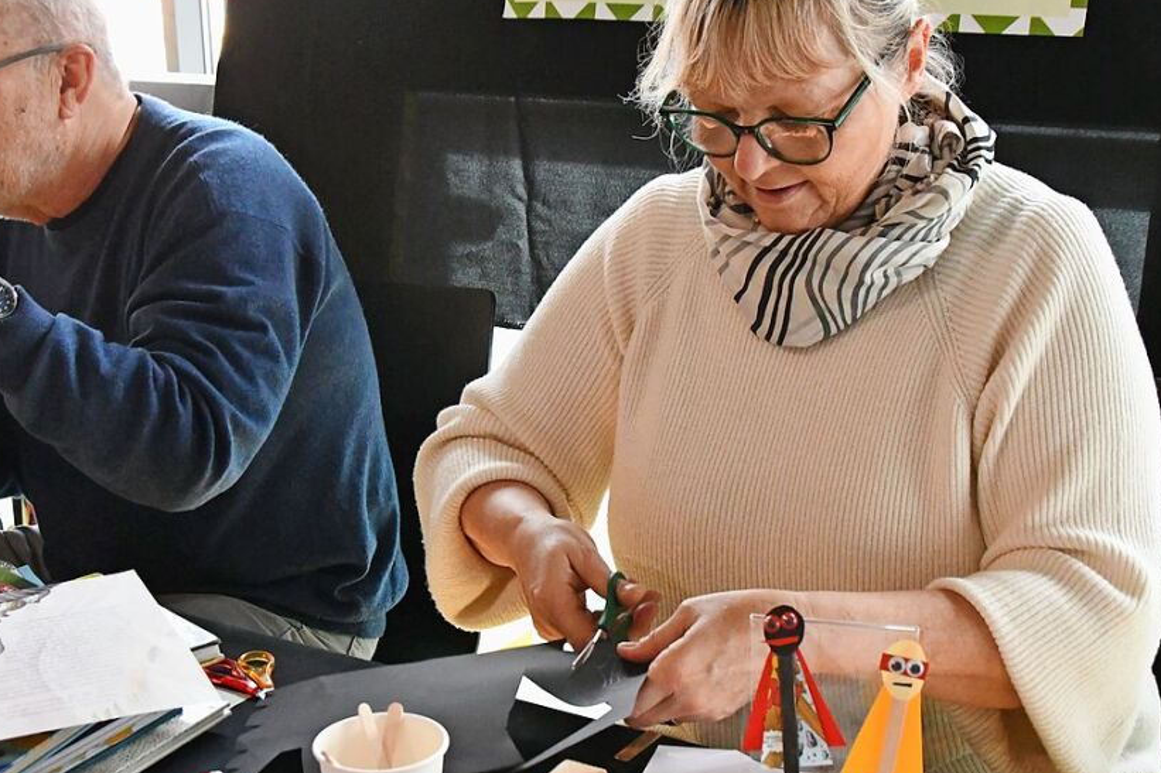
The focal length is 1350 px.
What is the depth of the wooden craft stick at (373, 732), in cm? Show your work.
Edges: (370, 705), (373, 768)
Actual span across the line of sight ≈ 4.1 cm
Span in pixels = sqrt((373 - 370)^2 + (768 - 705)^2) = 63 px
Distance from the camera = focal length * actual span / span in pixels = 1350 * 4.1 / 63 = 87.9 cm
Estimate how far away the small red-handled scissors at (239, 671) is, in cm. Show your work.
Edges: (203, 668), (274, 668)
Actual span across the line of sight ≈ 6.0 cm
Span in pixels = 274 - 203 = 71 px
Distance from the camera = focal length * actual span / span in pixels = 1350 * 6.0 / 71 = 114.1 cm
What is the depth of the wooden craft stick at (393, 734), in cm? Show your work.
Edges: (393, 702), (388, 768)
Actual span across the line of sight ≈ 4.4 cm
Span in pixels = sqrt((393 - 388)^2 + (768 - 702)^2) = 66 px
Distance from the camera = focal length * actual span / span in pixels = 1350 * 4.4 / 66 = 90.0 cm
